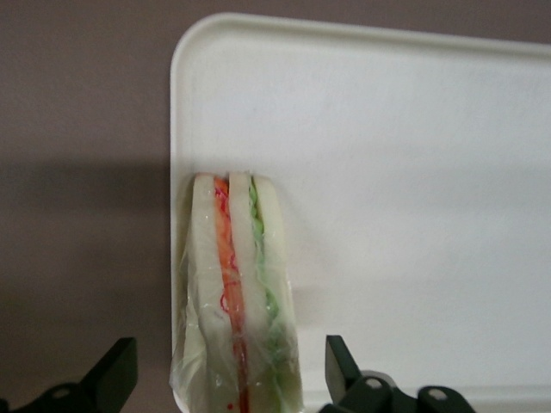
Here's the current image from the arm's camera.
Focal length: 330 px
1. From where this photo was taken, how far away is the cream tray at (x=412, y=172)?
A: 37.9 cm B: 13.8 cm C: 8.4 cm D: 22.9 cm
D
2. Which has more distance from the camera: the spot at pixel (x=144, y=86) or the sandwich at (x=237, y=302)?
A: the spot at pixel (x=144, y=86) B: the sandwich at (x=237, y=302)
A
3. Determine the distance from the sandwich at (x=237, y=302) to the spot at pixel (x=169, y=209).
A: 9.1 cm B: 3.5 cm C: 5.7 cm
A
4. how far away is the spot at pixel (x=40, y=155) from the camera in this shot
A: 43.7 cm B: 20.0 cm
B
5. Which has the larger depth value, the spot at pixel (x=34, y=111) or the spot at pixel (x=476, y=342)?
A: the spot at pixel (x=34, y=111) B: the spot at pixel (x=476, y=342)
B
6. Give an estimate of the distance between the spot at pixel (x=500, y=80) and the cream tray at (x=412, y=172).
A: 12.6 cm B: 8.5 cm C: 18.8 cm D: 5.7 cm
B
